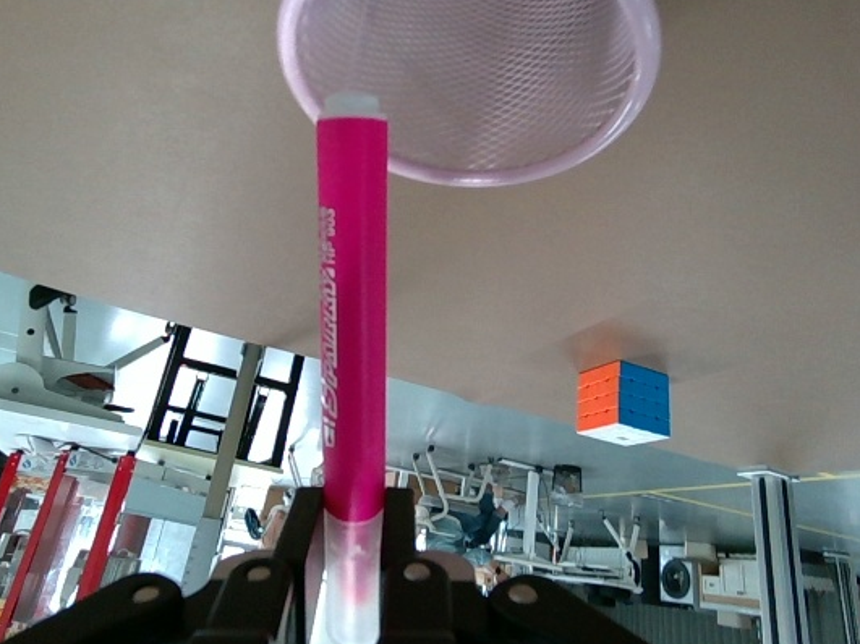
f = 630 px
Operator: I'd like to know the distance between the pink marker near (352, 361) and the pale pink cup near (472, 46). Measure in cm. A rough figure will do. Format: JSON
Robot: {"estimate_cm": 12}
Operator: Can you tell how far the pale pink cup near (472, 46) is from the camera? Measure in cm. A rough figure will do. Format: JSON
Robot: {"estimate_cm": 20}
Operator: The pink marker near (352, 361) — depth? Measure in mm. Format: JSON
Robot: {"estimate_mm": 132}
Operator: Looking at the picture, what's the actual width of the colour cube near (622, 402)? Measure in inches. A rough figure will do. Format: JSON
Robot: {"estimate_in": 3}
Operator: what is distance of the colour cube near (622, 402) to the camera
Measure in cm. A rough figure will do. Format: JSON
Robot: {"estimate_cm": 55}
